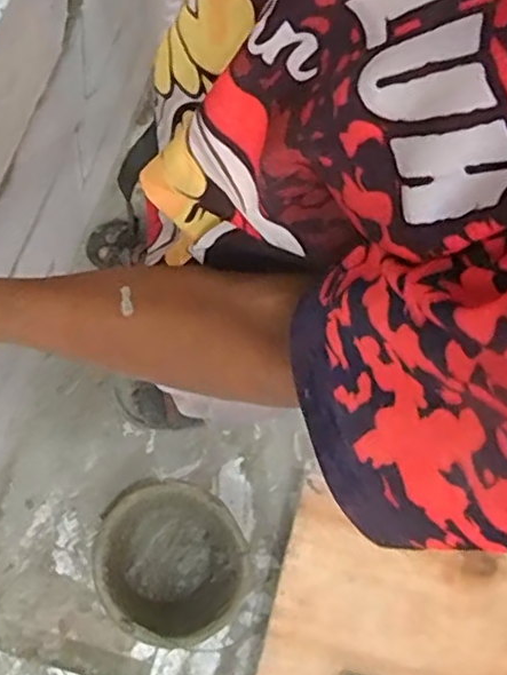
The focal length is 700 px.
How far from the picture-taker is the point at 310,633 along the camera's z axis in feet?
3.715

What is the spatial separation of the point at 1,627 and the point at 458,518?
3.540 ft

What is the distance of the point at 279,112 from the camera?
10.18 inches

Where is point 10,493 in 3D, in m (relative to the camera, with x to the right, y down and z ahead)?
(-0.420, 0.269, 1.190)

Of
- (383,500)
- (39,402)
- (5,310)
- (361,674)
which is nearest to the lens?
(383,500)

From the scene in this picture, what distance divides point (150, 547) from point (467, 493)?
103.4 centimetres

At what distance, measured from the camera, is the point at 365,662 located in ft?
3.767

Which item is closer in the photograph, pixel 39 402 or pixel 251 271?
pixel 251 271

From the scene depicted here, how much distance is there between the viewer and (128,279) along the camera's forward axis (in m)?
0.415

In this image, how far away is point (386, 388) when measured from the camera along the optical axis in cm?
28.5

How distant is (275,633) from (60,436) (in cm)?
48.1

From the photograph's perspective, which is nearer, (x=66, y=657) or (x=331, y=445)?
(x=331, y=445)

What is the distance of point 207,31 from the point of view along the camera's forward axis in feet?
1.116

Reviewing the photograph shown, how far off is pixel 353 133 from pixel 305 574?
100.9cm

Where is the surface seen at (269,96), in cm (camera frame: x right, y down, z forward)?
(0.6, -9.2, 26.7)

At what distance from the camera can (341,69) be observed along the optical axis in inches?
8.80

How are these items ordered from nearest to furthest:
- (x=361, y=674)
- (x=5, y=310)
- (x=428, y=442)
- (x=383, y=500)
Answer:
(x=428, y=442), (x=383, y=500), (x=5, y=310), (x=361, y=674)

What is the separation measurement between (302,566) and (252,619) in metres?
0.160

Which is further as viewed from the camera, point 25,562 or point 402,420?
point 25,562

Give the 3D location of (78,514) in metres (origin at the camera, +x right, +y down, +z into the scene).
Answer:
(-0.306, 0.307, 1.216)

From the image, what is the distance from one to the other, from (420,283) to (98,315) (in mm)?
234

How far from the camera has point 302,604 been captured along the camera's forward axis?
44.43 inches

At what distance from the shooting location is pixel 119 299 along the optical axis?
1.327 feet
